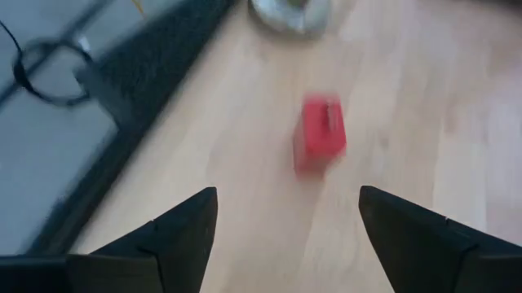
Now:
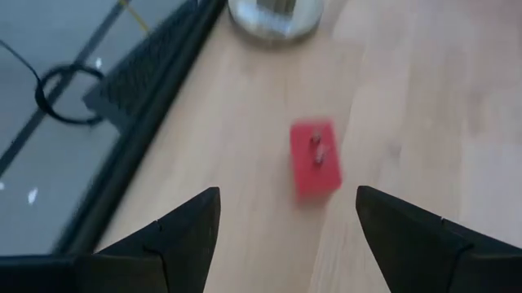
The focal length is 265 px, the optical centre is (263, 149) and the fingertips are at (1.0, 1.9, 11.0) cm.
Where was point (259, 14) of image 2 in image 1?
[276, 5]
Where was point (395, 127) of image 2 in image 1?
[386, 120]
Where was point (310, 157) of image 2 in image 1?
[321, 125]
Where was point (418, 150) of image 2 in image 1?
[403, 142]
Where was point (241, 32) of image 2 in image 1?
[257, 22]
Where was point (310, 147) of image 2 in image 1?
[321, 117]
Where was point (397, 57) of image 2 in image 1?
[391, 61]
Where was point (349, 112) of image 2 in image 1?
[349, 102]
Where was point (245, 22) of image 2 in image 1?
[262, 11]
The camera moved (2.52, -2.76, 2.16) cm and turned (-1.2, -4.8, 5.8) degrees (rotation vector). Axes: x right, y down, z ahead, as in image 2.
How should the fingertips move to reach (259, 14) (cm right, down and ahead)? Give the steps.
Match in image 1: (276, 5)
Lens distortion: small
Corrected for the turn = (276, 5) rotated by (1.2, 4.8, -5.8) degrees = (283, -5)
Shift in x = 283 − 259 = 24 px
Pixels from centre = 283 − 263 = 20 px
Depth = (focal length × move right − pixels from centre × move ahead) / shift = (265 × 2.52 − 20 × 2.16) / 24 = (667.8 − 43.2) / 24 = 624.6 / 24 = 26.0 cm
Right of the camera ≈ -0.3 cm
Down from the camera ≈ -13.4 cm
From the fingertips = (right, down, depth) − fingertips = (-0.3, -13.4, 26.0) − (1.0, 1.9, 11.0) = (-1.3, -15.3, 15.0) cm
Between the fingers? no
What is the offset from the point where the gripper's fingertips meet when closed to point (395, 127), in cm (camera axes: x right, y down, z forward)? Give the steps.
Match in image 1: (386, 120)
Lens distortion: small
Corrected for the turn = (386, 120) rotated by (1.2, 4.8, -5.8) degrees = (410, 99)
Shift in y = 99 − 127 = -28 px
Pixels from centre = 99 − 149 = -50 px
Depth = (focal length × move down − pixels from centre × move ahead) / shift = (265 × (-2.76) − (-50) × 2.16) / (-28) = (-731.4 − (-108)) / (-28) = -623.4 / (-28) = 22.3 cm
Right of the camera = (x − centre x) × depth / focal length = (395 − 263) × 22.3 / 265 = 11.1 cm
Down from the camera = (y − centre y) × depth / focal length = (127 − 149) × 22.3 / 265 = -1.9 cm
From the fingertips = (right, down, depth) − fingertips = (11.1, -1.9, 22.3) − (1.0, 1.9, 11.0) = (10.1, -3.8, 11.3) cm
Between the fingers? no
